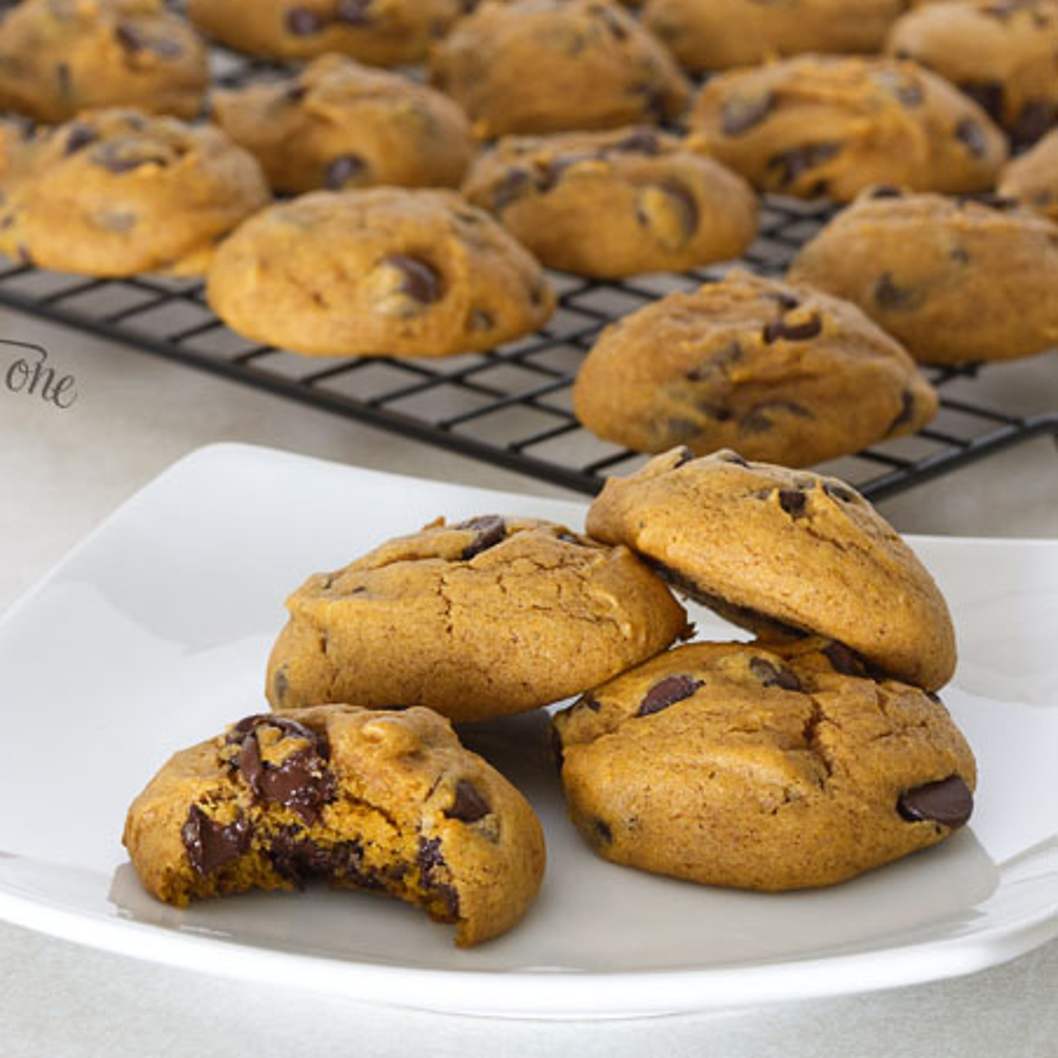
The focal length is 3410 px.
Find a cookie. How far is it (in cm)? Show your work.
Position in the image: (472, 620)
Endpoints: (270, 653), (674, 601)
Span in pixels = sqrt((674 - 270)^2 + (653 - 601)^2) = 407 px
True span: about 6.0 cm
Depth = focal length * true span / span in pixels = 3410 * 6.0 / 407 = 50.3 cm
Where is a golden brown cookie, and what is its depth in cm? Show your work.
Position in the image: (343, 815)
Endpoints: (137, 801), (540, 833)
Span in pixels = sqrt((540 - 137)^2 + (833 - 801)^2) = 404 px
True span: about 5.6 cm
Depth = focal length * true span / span in pixels = 3410 * 5.6 / 404 = 47.3 cm
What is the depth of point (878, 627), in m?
0.499
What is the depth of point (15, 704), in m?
0.512
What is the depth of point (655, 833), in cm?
48.2
